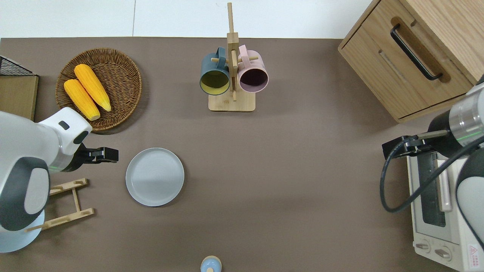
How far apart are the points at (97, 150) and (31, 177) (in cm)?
23.5
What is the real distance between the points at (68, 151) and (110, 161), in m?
0.152
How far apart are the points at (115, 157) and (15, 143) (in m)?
0.258
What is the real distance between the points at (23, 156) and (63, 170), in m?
0.154
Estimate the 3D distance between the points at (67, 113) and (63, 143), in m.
0.064
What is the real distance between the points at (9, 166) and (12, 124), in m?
0.061
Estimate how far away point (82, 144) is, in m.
0.569
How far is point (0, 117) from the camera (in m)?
0.373
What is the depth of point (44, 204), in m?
0.423
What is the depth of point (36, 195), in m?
0.406
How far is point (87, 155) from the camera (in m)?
0.577
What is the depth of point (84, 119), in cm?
51.9
